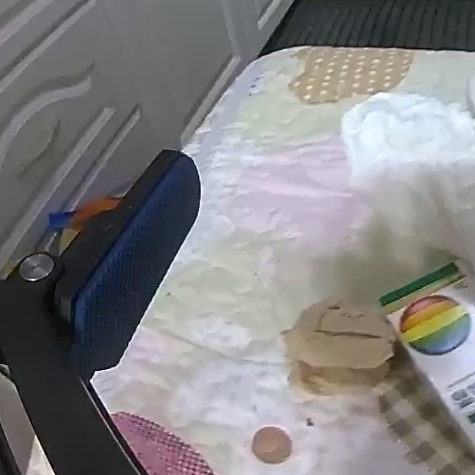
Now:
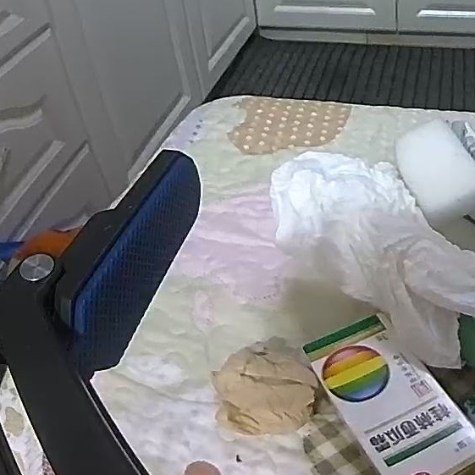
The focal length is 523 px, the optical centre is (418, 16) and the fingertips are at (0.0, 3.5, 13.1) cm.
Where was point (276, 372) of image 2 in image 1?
[351, 327]
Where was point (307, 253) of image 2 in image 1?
[382, 198]
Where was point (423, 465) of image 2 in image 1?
out of view
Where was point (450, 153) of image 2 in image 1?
out of view
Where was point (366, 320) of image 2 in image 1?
[444, 268]
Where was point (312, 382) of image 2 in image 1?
[389, 335]
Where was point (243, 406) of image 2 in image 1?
[316, 365]
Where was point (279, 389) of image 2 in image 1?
[355, 345]
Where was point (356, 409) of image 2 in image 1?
[436, 363]
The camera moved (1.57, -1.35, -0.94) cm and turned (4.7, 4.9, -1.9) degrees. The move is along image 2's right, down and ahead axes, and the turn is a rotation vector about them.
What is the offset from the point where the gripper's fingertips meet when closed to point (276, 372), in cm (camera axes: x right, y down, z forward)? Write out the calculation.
Same point in image 1: (351, 327)
Lens distortion: too large to triangulate
Depth ≈ 20.3 cm
Right of the camera ≈ -6.9 cm
Down from the camera ≈ 17.2 cm
From the fingertips = (right, down, depth) - fingertips = (-6.9, 17.2, 20.3) - (0.0, 3.5, 13.1) = (-6.9, 13.7, 7.2) cm
Between the fingers? no
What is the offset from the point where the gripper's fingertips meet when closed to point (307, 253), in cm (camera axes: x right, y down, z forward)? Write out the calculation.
Same point in image 1: (382, 198)
Lens distortion: too large to triangulate
Depth ≈ 24.5 cm
Right of the camera ≈ -5.7 cm
Down from the camera ≈ 12.2 cm
From the fingertips = (right, down, depth) - fingertips = (-5.7, 12.2, 24.5) - (0.0, 3.5, 13.1) = (-5.7, 8.7, 11.4) cm
Between the fingers? no
